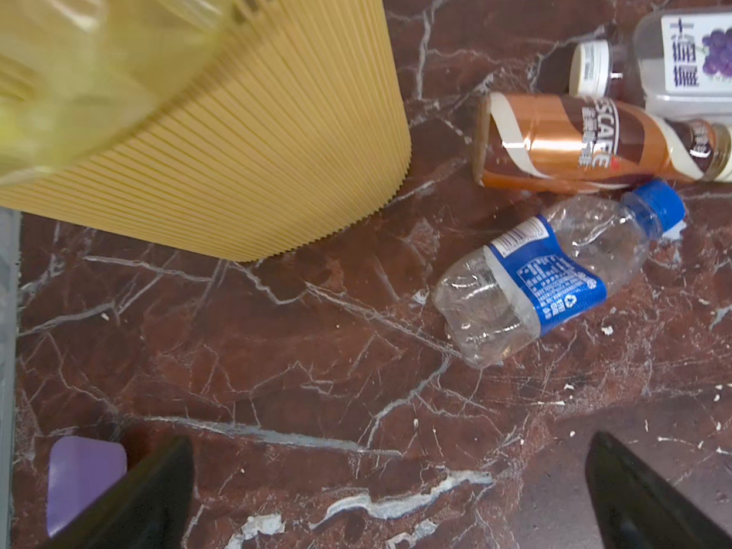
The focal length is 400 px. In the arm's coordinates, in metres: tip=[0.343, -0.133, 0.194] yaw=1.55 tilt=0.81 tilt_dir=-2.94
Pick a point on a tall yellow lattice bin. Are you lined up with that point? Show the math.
Tall yellow lattice bin: pixel (275, 153)
Going straight down, the gripper lands at: (446, 404)
Offset right in the picture ≈ -0.057 m
Offset up in the picture ≈ 0.103 m
Picture right, in the arm's axes = (cos(yaw), sin(yaw)) = (cos(1.55), sin(1.55)) = (0.021, 1.000)
Picture up, in the arm's axes = (-sin(yaw), cos(yaw)) = (-1.000, 0.021)
Move = offset right * picture right + offset up * picture up = -0.057 * (0.021, 1.000) + 0.103 * (-1.000, 0.021) = (-0.104, -0.055) m
Target = tip + move = (0.343, -0.133) + (-0.104, -0.055) = (0.239, -0.188) m
Length of the move = sqrt((-0.104)^2 + (-0.055)^2) = 0.118 m
Lined up (within 0.02 m)? 0.118 >= 0.02, so no
